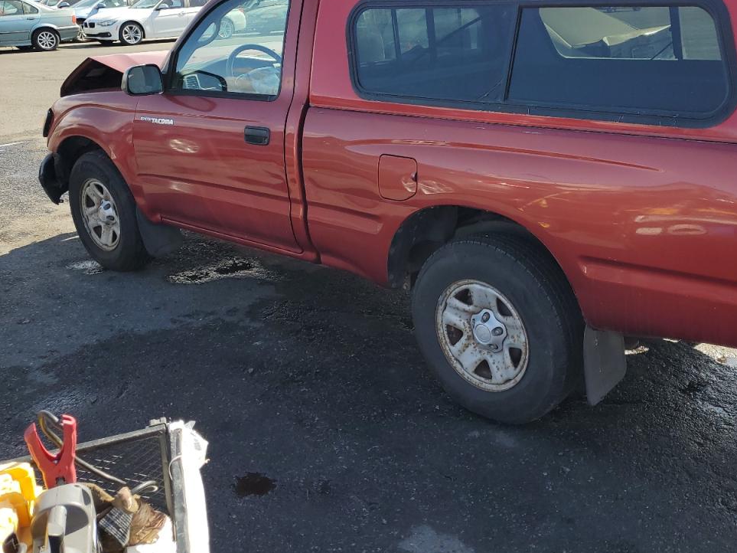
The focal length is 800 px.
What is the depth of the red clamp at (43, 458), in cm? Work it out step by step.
Opposite edges: (61, 415), (60, 484)
True size ≈ 17.0 cm
Size in the image = sqrt((61 - 60)^2 + (484 - 415)^2) = 69 px
Distance = focal length * true size / size in the image = 800 * 17.0 / 69 = 197.1 cm
